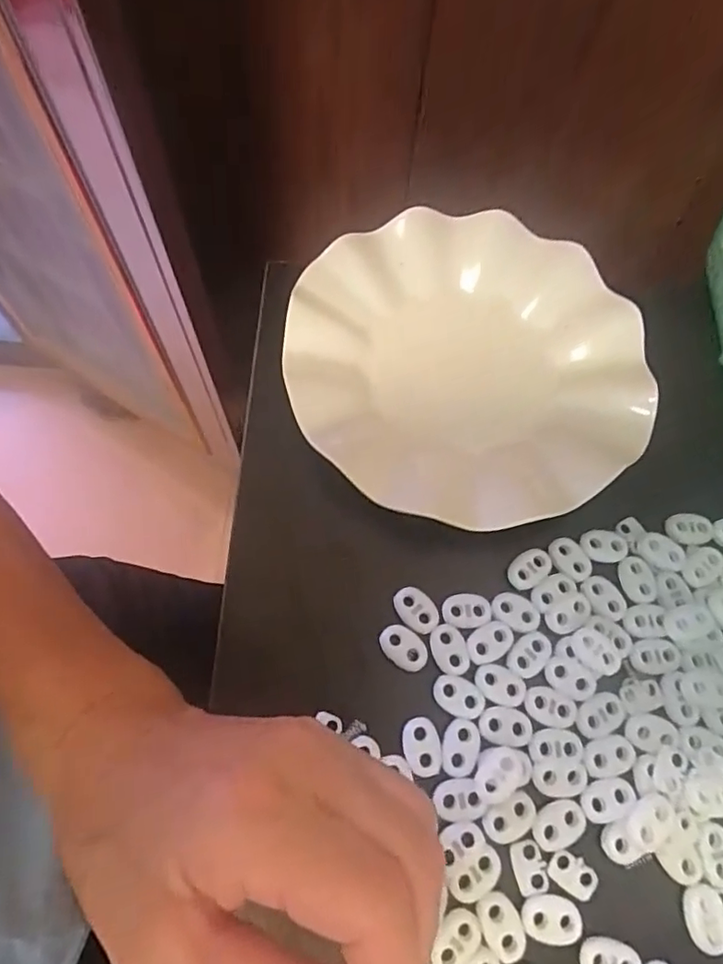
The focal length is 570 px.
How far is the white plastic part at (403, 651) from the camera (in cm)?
25.3
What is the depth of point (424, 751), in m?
0.24
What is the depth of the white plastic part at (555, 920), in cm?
21.9
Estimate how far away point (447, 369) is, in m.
0.29
